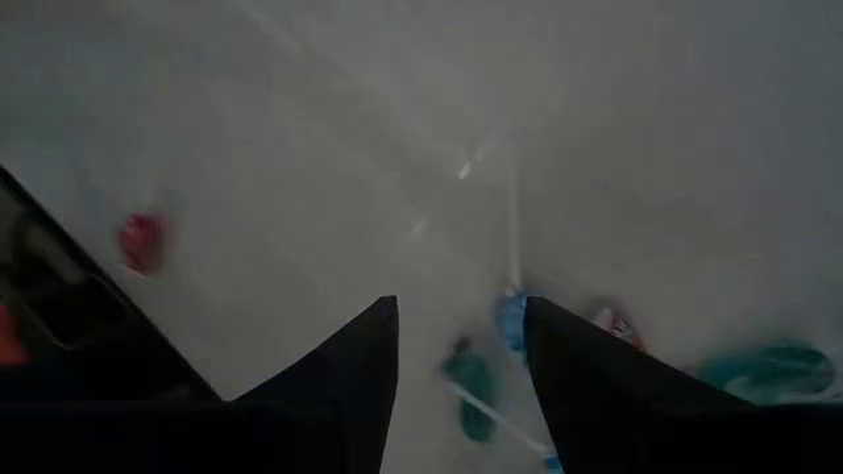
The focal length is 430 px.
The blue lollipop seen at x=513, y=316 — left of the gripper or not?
no

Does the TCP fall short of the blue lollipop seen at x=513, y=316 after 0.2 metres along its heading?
no

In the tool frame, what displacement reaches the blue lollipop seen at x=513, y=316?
0.027 metres to the right, 0.042 metres down and 0.067 metres forward

